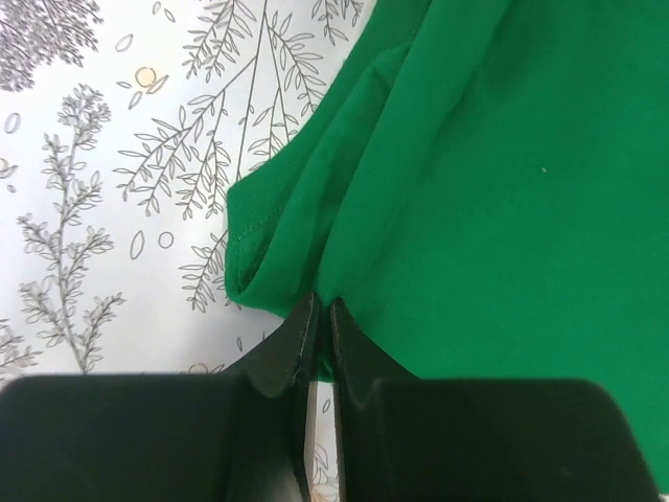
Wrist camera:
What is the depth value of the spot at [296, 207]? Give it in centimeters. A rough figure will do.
15

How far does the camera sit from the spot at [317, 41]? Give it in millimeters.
159

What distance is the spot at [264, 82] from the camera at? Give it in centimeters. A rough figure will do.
16

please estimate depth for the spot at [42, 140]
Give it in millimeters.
153

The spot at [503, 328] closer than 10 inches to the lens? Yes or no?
yes

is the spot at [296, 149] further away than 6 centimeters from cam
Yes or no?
yes

